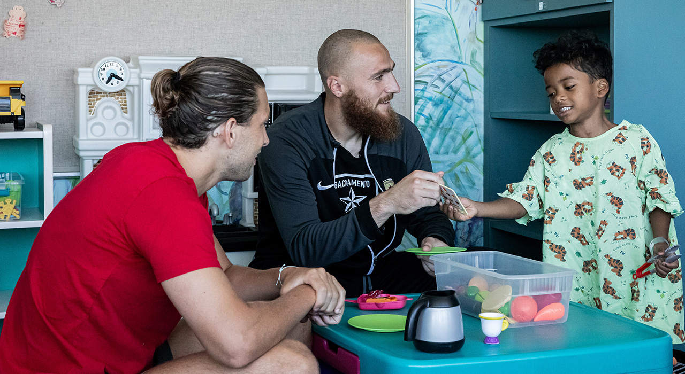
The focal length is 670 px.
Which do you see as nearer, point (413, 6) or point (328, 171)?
point (328, 171)

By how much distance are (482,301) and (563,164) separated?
99cm

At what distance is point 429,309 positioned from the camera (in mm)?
1312

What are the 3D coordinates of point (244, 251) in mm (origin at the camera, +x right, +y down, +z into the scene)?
(-399, 263, 2719)

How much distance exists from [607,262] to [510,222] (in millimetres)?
1013

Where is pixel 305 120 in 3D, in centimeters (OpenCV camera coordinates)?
(-13, -23, 234)

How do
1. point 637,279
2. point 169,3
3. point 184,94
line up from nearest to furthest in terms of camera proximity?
point 184,94 < point 637,279 < point 169,3

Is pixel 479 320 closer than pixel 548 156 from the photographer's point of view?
Yes

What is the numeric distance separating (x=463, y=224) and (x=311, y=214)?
153 centimetres

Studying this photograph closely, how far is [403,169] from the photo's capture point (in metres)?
2.44

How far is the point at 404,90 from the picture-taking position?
130 inches

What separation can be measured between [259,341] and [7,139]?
1.77m

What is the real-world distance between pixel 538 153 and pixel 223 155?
140cm

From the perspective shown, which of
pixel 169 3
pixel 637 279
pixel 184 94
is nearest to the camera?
pixel 184 94

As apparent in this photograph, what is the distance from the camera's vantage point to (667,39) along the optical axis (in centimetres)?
254

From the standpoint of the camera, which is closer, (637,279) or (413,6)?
(637,279)

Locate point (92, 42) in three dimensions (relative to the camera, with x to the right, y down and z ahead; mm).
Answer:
(-1046, -605, 2785)

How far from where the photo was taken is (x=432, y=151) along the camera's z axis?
338cm

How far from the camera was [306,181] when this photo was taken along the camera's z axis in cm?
222

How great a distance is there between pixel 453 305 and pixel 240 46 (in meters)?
2.01

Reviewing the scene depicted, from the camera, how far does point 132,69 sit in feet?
8.80

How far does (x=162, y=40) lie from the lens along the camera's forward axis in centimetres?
288

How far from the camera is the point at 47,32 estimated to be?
8.97 feet
